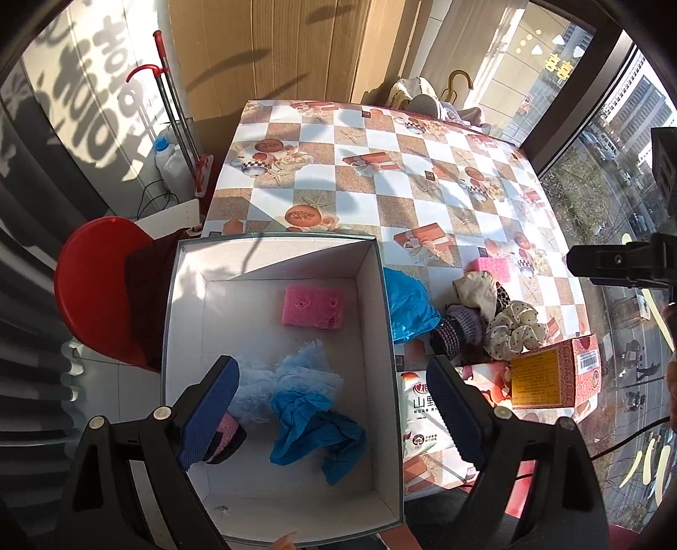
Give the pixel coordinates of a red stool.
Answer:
(93,288)

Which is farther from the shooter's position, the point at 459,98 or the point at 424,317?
the point at 459,98

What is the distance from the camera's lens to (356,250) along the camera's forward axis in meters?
0.28

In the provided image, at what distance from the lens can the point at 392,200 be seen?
0.40m

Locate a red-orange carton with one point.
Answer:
(554, 372)

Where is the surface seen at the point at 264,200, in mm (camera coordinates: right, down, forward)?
(-104, -135, 373)

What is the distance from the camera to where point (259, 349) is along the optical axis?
29.3cm

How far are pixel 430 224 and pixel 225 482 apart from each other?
471 millimetres

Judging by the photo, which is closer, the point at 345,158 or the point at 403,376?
the point at 403,376

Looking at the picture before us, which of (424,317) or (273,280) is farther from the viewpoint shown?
(273,280)

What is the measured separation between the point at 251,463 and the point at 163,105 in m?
1.28

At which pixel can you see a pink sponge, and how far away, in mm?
(313, 306), 300 mm

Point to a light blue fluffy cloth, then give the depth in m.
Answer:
[292,376], 0.254 m

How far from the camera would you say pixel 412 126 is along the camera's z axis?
0.48 meters

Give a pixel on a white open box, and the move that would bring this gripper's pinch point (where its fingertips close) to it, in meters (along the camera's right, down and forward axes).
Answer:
[383, 305], offset (0.047, -0.019, 0.105)

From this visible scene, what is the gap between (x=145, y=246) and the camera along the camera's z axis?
519 mm

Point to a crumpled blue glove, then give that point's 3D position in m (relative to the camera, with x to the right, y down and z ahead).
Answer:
(315,435), at (-0.017, 0.151, 0.236)

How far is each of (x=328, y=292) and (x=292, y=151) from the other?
0.919 feet

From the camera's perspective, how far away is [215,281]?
12.43 inches

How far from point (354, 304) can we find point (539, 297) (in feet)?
1.21

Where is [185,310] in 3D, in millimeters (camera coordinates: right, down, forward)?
(-155, 23, 244)

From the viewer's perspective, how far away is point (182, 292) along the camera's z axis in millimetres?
234

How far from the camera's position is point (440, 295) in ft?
1.15
